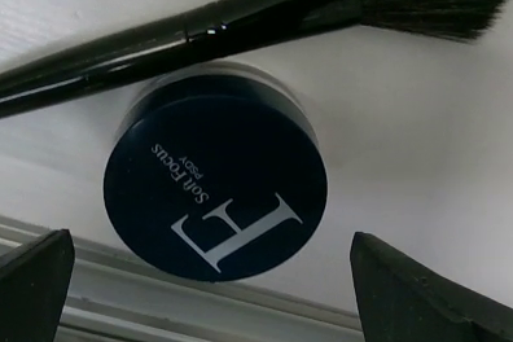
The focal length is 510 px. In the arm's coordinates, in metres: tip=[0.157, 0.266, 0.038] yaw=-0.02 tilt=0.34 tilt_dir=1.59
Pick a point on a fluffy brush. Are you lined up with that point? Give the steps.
Fluffy brush: at (192, 29)
Where the gripper would land: (209, 241)
Error right in the picture ≈ -0.005 m
Error up in the picture ≈ 0.058 m
Picture right, in the arm's axes = (cos(yaw), sin(yaw)) = (cos(-0.02), sin(-0.02)) = (1.000, -0.020)
Picture up, in the arm's axes = (-sin(yaw), cos(yaw)) = (0.020, 1.000)
Move = error right × picture right + error up × picture up = -0.005 × (1.000, -0.020) + 0.058 × (0.020, 1.000) = (-0.004, 0.058) m
Goal = tip + move = (0.157, 0.266) + (-0.004, 0.058) = (0.153, 0.324) m
Length of the move = √((-0.004)² + 0.058²) = 0.058 m
Lined up (within 0.02 m)? 0.058 ≥ 0.02, so no
